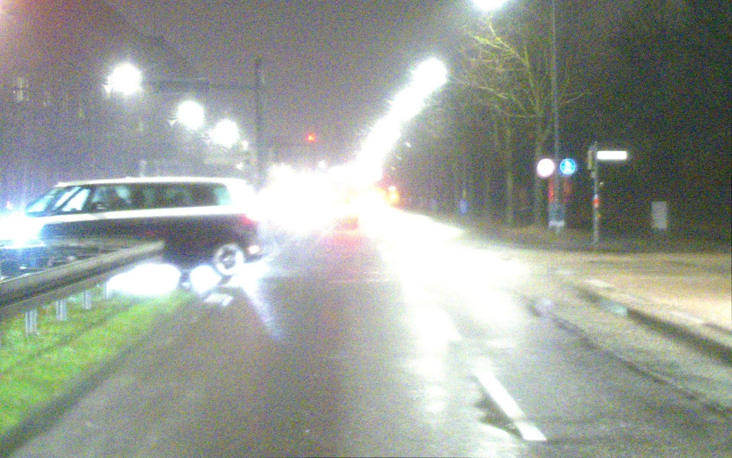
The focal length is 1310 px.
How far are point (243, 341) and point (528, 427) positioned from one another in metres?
5.80

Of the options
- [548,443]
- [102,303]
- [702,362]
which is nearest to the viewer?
[548,443]

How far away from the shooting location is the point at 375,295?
66.9 ft

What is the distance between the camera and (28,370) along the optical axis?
397 inches

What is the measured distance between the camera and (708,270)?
26385 mm

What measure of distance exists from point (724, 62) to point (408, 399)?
60742mm

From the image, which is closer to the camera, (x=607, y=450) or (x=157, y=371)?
(x=607, y=450)

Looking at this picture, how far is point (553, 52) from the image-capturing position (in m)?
57.7

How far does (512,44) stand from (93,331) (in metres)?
46.4

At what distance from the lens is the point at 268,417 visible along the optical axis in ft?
30.5

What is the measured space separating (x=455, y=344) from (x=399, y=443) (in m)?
5.81

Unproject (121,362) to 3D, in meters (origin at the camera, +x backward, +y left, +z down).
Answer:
(-11.68, 2.16, 1.22)

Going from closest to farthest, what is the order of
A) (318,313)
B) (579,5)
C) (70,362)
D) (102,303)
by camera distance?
1. (70,362)
2. (102,303)
3. (318,313)
4. (579,5)

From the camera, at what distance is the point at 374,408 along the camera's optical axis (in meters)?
9.93

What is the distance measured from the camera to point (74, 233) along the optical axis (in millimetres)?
22485

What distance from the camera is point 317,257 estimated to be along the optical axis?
139 feet

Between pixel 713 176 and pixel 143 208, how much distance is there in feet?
143

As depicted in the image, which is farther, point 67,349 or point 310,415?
point 67,349

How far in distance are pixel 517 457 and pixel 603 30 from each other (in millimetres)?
52329

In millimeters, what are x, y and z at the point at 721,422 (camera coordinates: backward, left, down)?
(-9175, -2517, 1383)

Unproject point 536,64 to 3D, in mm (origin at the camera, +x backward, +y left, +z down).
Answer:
(-57552, -7607, -6996)

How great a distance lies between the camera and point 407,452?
8073 mm

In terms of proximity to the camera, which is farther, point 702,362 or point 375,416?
point 702,362
